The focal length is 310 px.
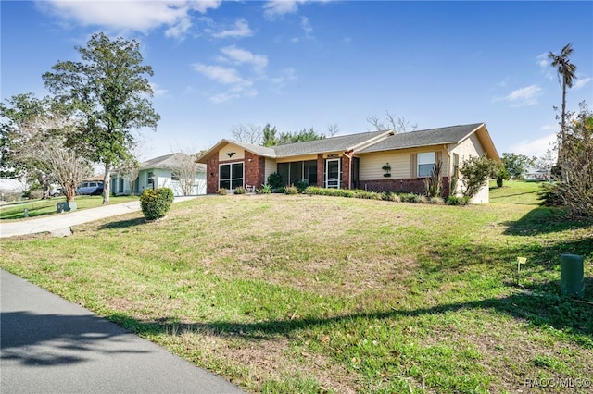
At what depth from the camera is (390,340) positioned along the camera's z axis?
12.5 feet

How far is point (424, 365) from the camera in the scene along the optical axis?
3266mm

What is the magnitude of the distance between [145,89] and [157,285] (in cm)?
2315

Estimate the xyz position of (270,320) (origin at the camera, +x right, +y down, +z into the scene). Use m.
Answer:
(-0.40, 1.85, 4.64)

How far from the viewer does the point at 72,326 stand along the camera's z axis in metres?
4.28

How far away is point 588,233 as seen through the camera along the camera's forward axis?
24.2ft

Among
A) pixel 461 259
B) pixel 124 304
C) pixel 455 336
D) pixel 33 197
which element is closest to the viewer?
pixel 455 336

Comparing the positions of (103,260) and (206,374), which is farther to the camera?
(103,260)

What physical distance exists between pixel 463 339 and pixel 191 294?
4.51 m

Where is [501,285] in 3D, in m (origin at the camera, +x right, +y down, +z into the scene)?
(3.44, 1.48, 5.19)

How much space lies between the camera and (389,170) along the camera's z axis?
19.8m

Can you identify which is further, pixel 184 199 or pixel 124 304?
pixel 184 199

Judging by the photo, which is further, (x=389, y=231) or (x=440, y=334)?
(x=389, y=231)

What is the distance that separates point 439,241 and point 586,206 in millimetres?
2991

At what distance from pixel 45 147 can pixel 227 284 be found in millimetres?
23358

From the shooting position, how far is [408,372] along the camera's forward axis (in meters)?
3.18

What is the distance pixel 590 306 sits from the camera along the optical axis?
14.0ft

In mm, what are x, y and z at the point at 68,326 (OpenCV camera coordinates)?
(-3151, 1783, 4273)

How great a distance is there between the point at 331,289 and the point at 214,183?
70.3 ft

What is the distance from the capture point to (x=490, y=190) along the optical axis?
3031 cm

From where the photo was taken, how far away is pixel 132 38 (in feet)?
78.7

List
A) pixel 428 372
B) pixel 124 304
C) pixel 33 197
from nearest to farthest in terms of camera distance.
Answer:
pixel 428 372, pixel 124 304, pixel 33 197

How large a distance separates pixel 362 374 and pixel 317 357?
1.87ft
